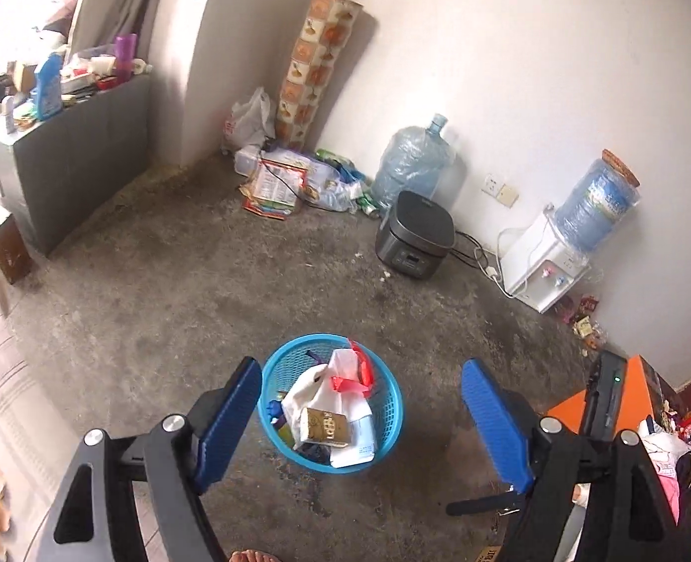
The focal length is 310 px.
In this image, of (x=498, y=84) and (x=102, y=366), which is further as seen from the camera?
(x=498, y=84)

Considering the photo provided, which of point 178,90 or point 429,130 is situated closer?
point 178,90

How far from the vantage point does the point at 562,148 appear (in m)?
1.001

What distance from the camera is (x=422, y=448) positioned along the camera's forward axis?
679 millimetres

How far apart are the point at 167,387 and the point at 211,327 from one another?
19.3cm

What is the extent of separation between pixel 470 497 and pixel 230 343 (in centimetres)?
74.2

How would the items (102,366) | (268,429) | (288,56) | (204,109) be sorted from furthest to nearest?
(288,56), (204,109), (102,366), (268,429)

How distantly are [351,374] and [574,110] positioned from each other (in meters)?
1.347

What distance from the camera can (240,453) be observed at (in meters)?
0.542

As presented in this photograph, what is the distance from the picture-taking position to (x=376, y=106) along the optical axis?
3.963 feet

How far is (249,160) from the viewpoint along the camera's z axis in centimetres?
107.9

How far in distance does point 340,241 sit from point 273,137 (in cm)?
59.1

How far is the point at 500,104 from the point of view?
100.6cm

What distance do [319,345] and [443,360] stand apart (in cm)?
49.8

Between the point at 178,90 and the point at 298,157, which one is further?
the point at 298,157

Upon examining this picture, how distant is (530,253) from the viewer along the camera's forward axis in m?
1.176

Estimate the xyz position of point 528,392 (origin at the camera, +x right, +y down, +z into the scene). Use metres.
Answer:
(0.660, 0.406, 0.915)

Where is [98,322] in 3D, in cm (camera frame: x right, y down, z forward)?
(-62.4, 10.1, 58.2)

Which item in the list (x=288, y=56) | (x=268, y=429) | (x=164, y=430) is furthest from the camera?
(x=288, y=56)

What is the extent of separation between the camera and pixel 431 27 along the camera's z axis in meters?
0.894

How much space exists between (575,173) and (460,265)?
721 millimetres

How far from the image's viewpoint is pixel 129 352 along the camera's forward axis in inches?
22.72

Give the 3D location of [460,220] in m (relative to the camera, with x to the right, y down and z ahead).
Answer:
(0.562, -0.298, 1.408)
